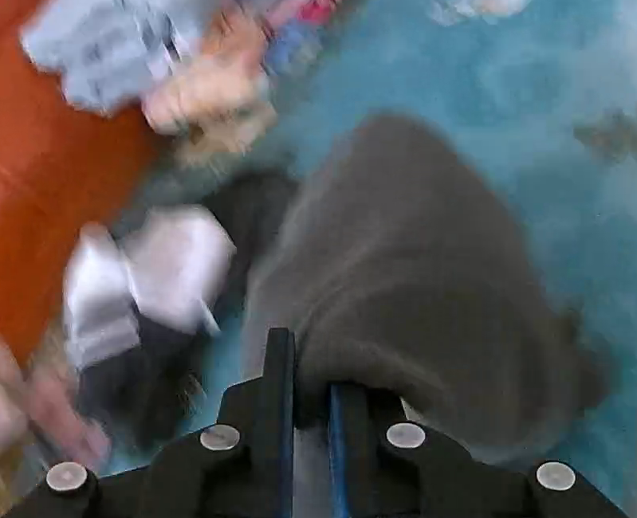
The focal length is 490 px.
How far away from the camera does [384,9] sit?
78.1 centimetres

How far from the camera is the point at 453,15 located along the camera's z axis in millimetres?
608

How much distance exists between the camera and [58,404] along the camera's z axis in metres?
0.600

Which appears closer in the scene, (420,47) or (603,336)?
(603,336)

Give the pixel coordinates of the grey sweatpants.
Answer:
(408, 258)

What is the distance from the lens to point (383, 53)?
0.673 metres

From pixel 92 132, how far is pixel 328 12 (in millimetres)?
590

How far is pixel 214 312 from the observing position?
1.665ft

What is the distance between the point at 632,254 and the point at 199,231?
415 millimetres

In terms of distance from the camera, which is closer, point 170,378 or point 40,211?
point 170,378

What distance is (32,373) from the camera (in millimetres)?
852

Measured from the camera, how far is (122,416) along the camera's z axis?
0.449 m

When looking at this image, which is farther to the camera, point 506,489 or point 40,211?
point 40,211

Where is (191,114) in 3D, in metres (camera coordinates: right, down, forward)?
(-0.267, -0.303, 0.979)

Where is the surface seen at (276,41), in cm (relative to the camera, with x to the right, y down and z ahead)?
(-8.0, -41.6, 87.7)

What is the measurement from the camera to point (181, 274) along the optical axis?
50.0 centimetres

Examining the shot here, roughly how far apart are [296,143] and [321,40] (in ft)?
1.074

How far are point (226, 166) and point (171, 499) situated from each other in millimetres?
768
